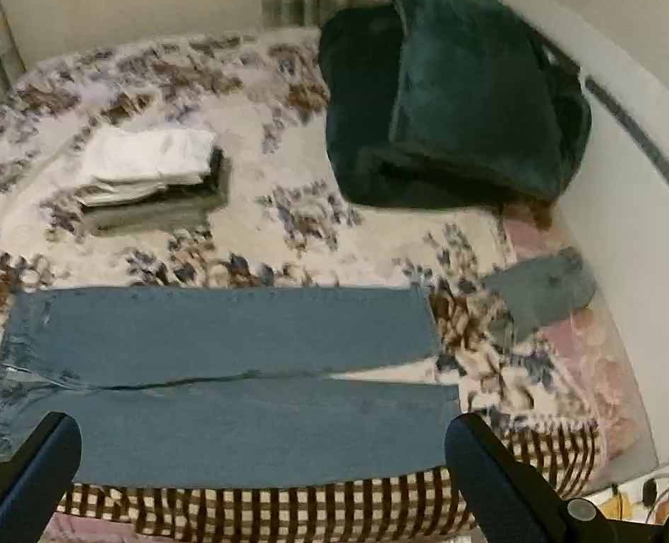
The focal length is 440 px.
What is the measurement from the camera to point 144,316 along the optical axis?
29.63 inches

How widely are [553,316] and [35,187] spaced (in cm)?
131.6

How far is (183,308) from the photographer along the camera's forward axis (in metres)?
0.775

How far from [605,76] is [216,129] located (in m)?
1.065

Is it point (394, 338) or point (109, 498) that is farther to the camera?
point (394, 338)

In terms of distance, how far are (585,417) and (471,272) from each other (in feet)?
1.294

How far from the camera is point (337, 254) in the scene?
903 mm

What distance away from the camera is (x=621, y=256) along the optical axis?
2.836 ft

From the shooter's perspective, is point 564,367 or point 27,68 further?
point 27,68

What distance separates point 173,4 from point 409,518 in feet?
6.663

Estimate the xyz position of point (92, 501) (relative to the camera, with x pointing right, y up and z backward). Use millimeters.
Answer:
(-370, -368, -536)

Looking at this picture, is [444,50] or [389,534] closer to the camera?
[389,534]

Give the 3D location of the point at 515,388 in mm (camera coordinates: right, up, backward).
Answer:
(348, -212, -747)

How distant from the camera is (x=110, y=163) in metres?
0.807

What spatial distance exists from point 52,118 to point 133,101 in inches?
11.55

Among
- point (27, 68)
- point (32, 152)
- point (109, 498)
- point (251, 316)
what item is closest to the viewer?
point (109, 498)

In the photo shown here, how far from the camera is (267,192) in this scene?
99.4 cm

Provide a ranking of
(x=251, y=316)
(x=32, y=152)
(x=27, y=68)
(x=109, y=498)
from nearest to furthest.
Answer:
(x=109, y=498), (x=251, y=316), (x=32, y=152), (x=27, y=68)

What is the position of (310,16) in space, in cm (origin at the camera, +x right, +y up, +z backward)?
(-6.5, 112.2, -167.2)

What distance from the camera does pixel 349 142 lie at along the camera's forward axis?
3.009 ft

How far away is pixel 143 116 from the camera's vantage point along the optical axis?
1152 mm

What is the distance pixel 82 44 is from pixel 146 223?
1.465 metres

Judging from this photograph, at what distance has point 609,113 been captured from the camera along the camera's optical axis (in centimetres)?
87.3
